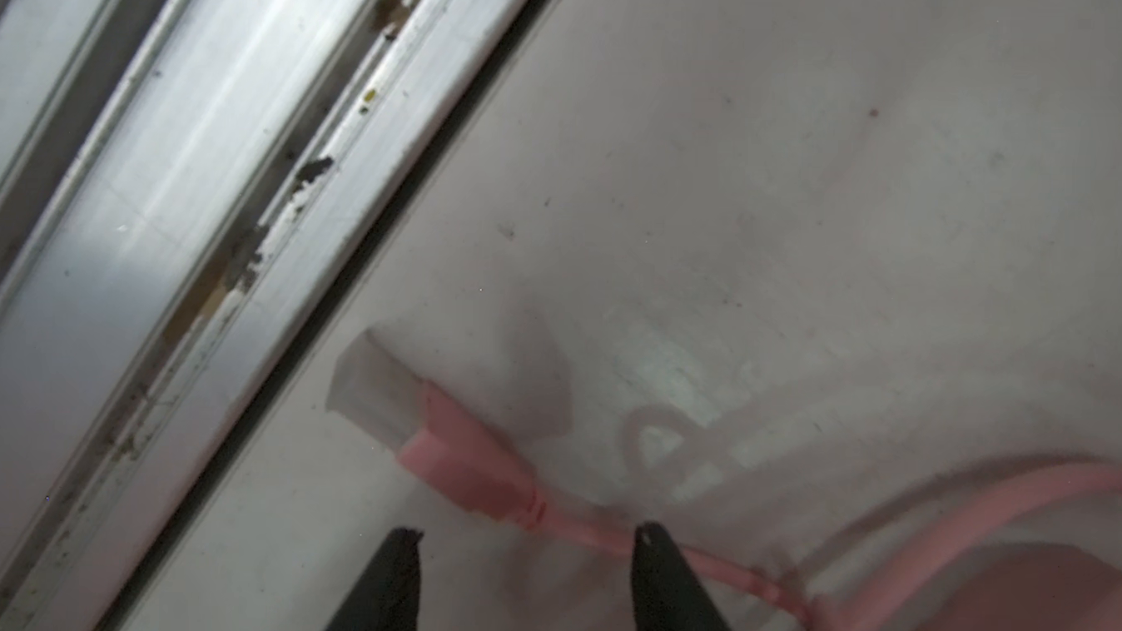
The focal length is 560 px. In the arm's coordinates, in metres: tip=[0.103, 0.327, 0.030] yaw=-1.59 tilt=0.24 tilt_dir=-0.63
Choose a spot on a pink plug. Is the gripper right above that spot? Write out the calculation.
Pink plug: pixel (450, 440)
Where the gripper would land: (511, 505)
Gap right in the image ≈ -0.011 m
Gap up in the image ≈ 0.015 m
Image right, in the arm's axes = (cos(yaw), sin(yaw)) = (cos(-1.59), sin(-1.59)) = (-0.019, -1.000)
Image up, in the arm's axes = (-sin(yaw), cos(yaw)) = (1.000, -0.019)
Move = gap right × image right + gap up × image up = -0.011 × (-0.019, -1.000) + 0.015 × (1.000, -0.019) = (0.015, 0.011) m
Target = tip + move = (0.103, 0.327) + (0.015, 0.011) = (0.118, 0.338) m
Length of the move = √(0.015² + 0.011²) = 0.019 m
Lined up (within 0.02 m)? 0.019 < 0.02, so yes
